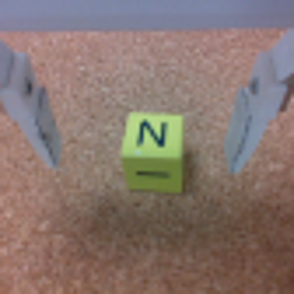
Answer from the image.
### What's the end-to-end length of the yellow block near (152, 155), in cm? A rough figure will do.
roughly 5cm

### How far away from the viewer does the yellow block near (152, 155) sit, in cm? A rough figure will do.
roughly 21cm

### How wide is the yellow block near (152, 155) from the gripper's point of view, in cm? A rough figure will do.
roughly 3cm

